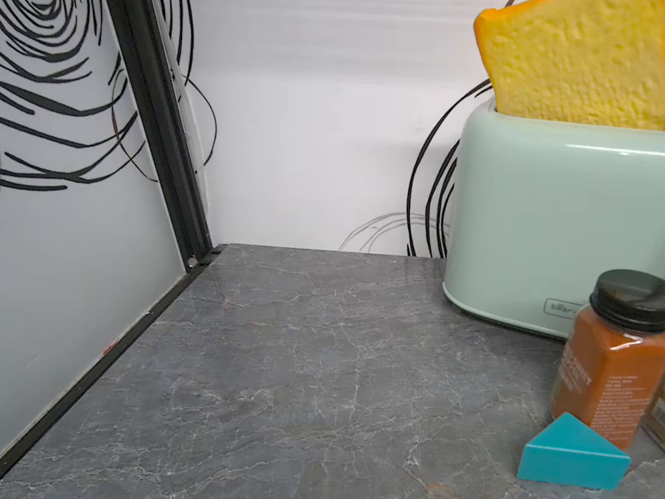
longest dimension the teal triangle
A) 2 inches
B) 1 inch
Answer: A
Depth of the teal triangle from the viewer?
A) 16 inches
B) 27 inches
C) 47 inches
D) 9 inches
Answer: D
